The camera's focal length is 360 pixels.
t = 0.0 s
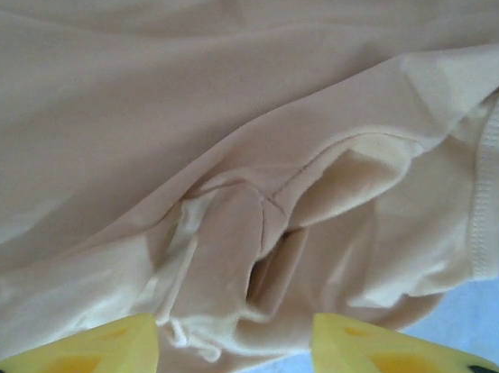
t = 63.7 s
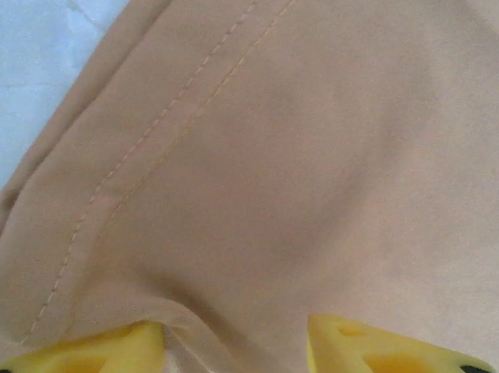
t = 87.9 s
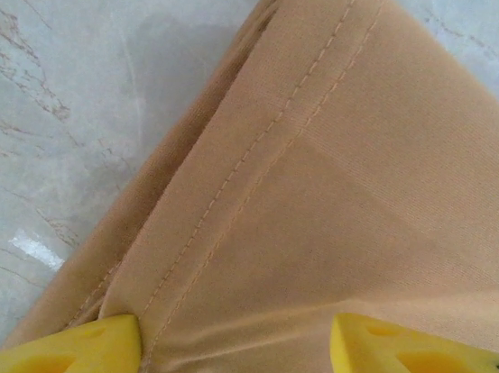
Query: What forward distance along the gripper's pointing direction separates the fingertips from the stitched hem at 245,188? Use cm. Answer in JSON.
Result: {"result_cm": 1.0}
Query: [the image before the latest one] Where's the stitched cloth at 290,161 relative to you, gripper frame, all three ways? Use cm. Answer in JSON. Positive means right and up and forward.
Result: {"right_cm": 1.4, "up_cm": 4.2, "forward_cm": 1.6}
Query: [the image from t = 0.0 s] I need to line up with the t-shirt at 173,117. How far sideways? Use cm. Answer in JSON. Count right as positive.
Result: {"right_cm": -2.7}
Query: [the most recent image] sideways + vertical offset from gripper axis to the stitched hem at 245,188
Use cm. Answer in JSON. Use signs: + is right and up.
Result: {"right_cm": 0.3, "up_cm": 3.7}
